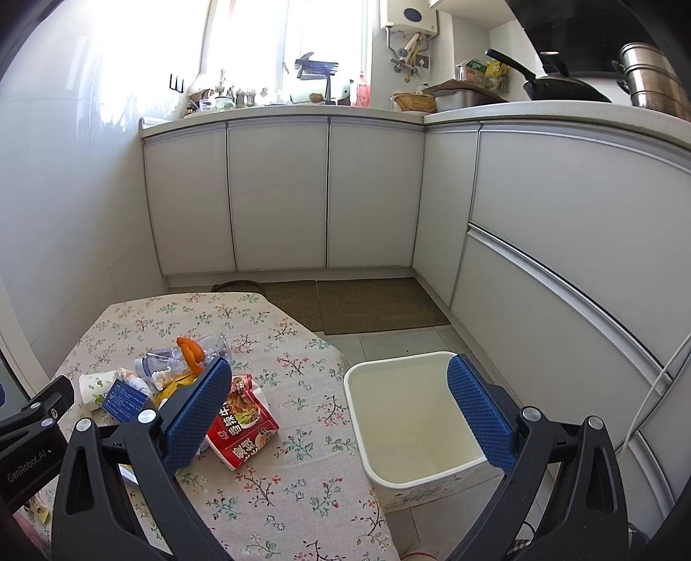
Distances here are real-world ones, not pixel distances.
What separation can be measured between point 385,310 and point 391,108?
118.8 centimetres

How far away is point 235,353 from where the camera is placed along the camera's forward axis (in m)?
0.432

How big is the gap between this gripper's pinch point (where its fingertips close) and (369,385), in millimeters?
337

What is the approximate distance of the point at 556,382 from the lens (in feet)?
1.299

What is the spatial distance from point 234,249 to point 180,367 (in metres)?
0.796

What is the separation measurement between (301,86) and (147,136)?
2.620ft

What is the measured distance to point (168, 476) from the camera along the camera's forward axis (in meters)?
0.042

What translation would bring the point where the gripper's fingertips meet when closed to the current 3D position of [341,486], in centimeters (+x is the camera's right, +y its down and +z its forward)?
(0.0, 19.0, 10.8)

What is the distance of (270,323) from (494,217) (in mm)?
618

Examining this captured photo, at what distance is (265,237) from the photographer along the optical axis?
106.0 cm

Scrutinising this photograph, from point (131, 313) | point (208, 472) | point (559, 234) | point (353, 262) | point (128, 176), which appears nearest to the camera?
point (208, 472)

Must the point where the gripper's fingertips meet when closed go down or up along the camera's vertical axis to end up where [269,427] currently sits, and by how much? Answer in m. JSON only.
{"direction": "down", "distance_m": 0.136}

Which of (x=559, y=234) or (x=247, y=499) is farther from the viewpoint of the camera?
(x=559, y=234)

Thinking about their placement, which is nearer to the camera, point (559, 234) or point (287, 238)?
point (559, 234)

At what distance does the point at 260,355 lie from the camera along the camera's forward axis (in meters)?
0.432

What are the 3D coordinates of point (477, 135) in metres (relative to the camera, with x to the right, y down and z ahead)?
(0.404, -0.442, 0.614)

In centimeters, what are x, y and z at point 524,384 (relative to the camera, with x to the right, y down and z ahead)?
(44.6, 23.8, 49.7)

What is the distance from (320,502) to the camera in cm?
21.8

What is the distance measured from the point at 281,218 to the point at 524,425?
106.5 cm

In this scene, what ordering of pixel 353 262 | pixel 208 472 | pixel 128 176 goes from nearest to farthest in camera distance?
pixel 208 472, pixel 128 176, pixel 353 262

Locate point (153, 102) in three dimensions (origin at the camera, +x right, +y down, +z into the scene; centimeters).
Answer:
(-83.6, -82.0, 74.8)

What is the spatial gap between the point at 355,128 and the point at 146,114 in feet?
3.001

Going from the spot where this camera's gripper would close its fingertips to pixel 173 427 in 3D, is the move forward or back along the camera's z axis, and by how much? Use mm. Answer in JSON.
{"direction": "back", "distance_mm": 68}

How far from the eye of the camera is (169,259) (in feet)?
3.396

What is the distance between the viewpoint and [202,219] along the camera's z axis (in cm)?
97.9

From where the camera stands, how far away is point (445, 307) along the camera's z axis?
99.1 centimetres

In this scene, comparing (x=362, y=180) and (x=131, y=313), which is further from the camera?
(x=362, y=180)
